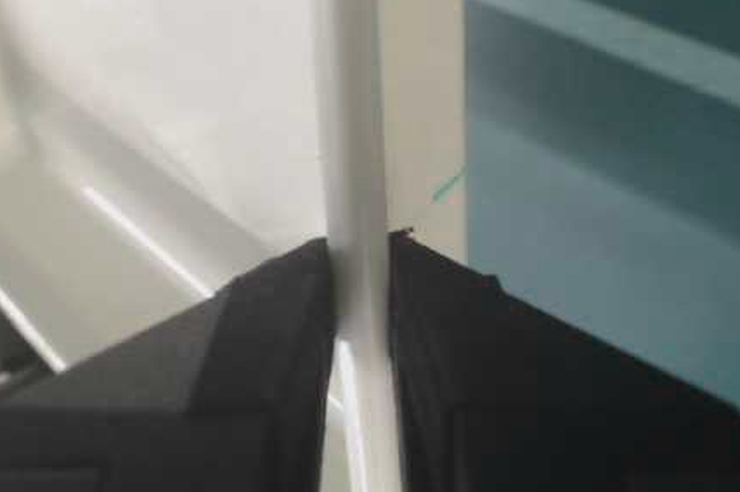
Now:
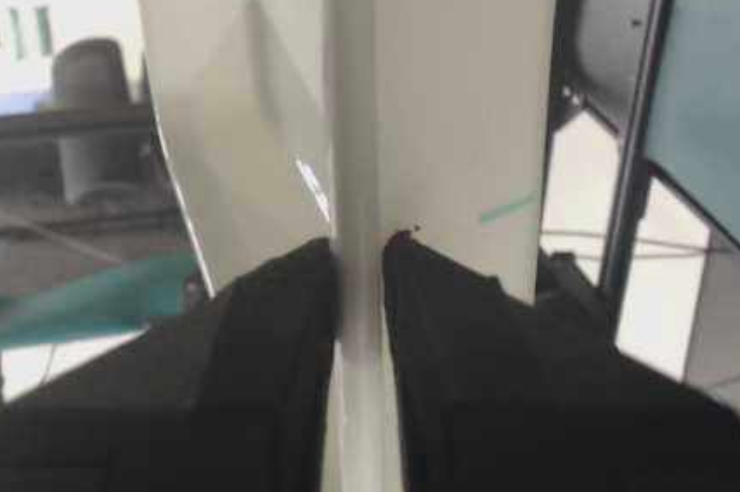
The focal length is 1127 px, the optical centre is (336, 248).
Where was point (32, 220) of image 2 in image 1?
out of view
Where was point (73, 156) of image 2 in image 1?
out of view
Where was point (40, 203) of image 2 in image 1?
out of view
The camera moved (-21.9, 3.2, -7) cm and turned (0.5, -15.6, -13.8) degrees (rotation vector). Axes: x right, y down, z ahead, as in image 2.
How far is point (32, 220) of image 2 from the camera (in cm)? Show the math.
Match in image 1: out of view, so can't triangulate
Depth: about 386.7 cm
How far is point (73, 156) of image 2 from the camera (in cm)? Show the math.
Match in image 1: out of view, so can't triangulate
Depth: about 245.5 cm
